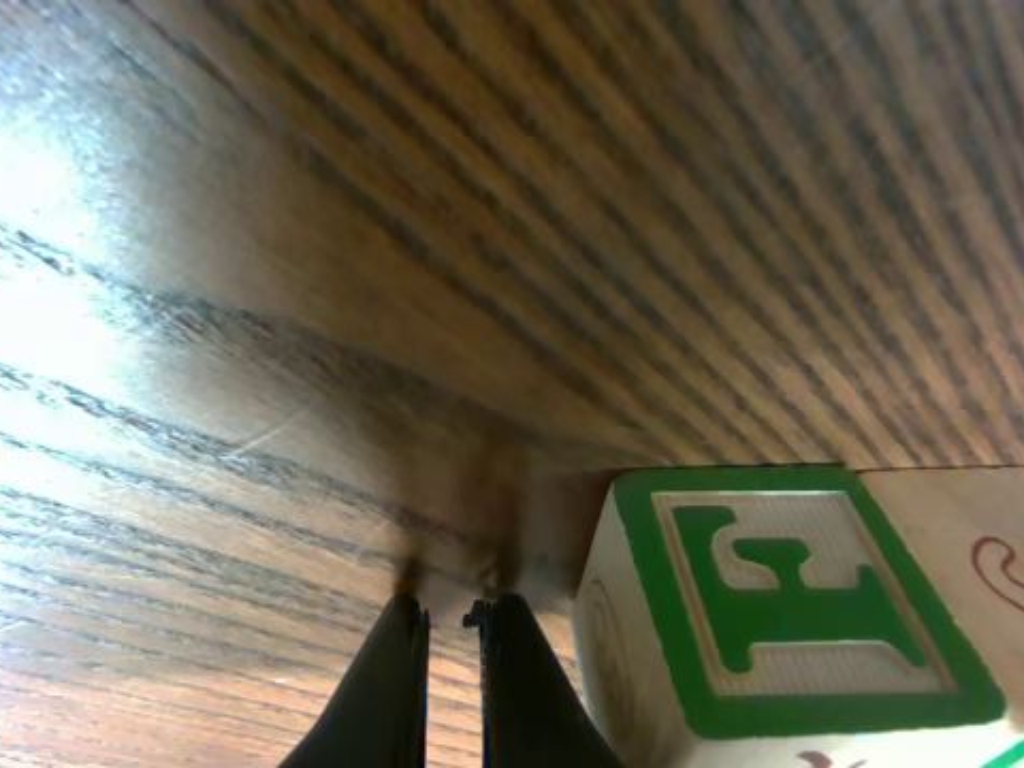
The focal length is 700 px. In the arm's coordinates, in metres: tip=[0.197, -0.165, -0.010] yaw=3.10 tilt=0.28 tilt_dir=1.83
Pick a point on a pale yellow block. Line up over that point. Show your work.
Pale yellow block: pixel (1012, 532)
Spot straight below the gripper: (440, 613)
Gap right in the image ≈ 0.067 m
Gap up in the image ≈ 0.023 m
Image right, in the arm's axes = (cos(yaw), sin(yaw)) = (cos(3.10), sin(3.10)) = (-0.999, 0.042)
Image up, in the arm's axes = (-sin(yaw), cos(yaw)) = (-0.042, -0.999)
Move = gap right × image right + gap up × image up = 0.067 × (-0.999, 0.042) + 0.023 × (-0.042, -0.999) = (-0.068, -0.020) m
Target = tip + move = (0.197, -0.165) + (-0.068, -0.020) = (0.129, -0.185) m
Length of the move = √((-0.068)² + (-0.020)²) = 0.071 m
Lined up before the move (within 0.02 m)? 0.071 ≥ 0.02, so no
